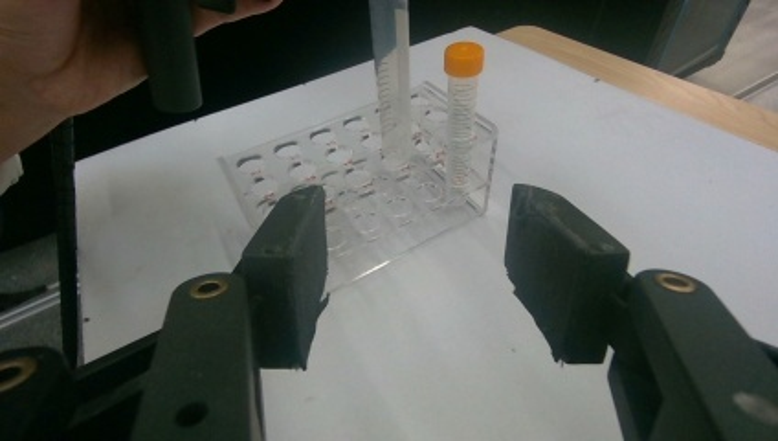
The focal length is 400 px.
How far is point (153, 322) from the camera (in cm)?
24.8
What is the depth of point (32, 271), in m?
1.18
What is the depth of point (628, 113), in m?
0.37
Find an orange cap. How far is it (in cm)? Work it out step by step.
Pixel: (463, 65)
Endpoints: (444, 59), (483, 59)
Apparent size = 483 - 444 = 39 px
Physical size ≈ 2.0 cm
Distance = focal length · physical size / apparent size = 400 · 2.0 / 39 = 20.5 cm
